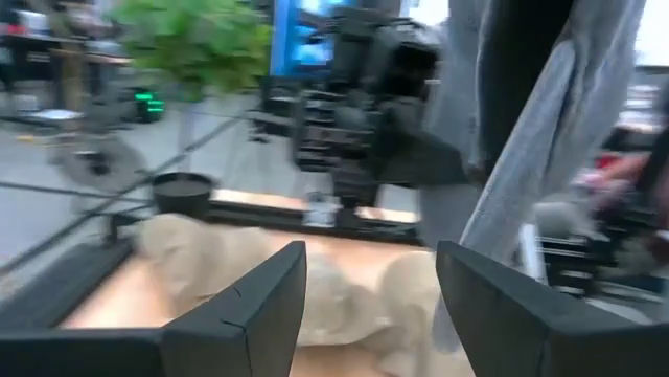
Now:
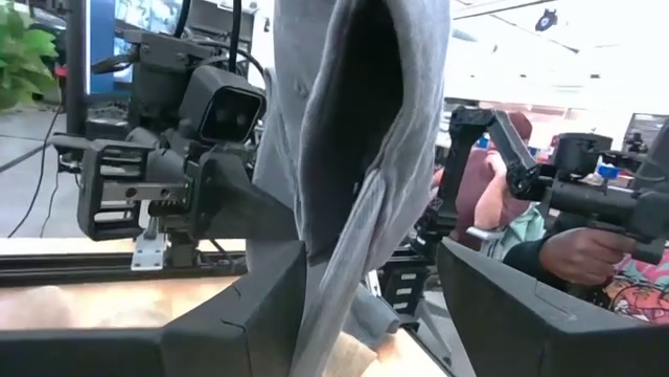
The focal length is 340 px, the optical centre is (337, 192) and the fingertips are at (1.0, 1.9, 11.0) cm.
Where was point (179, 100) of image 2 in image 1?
[362, 64]
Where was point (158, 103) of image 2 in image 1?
[346, 69]
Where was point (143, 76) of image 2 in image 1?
[338, 46]
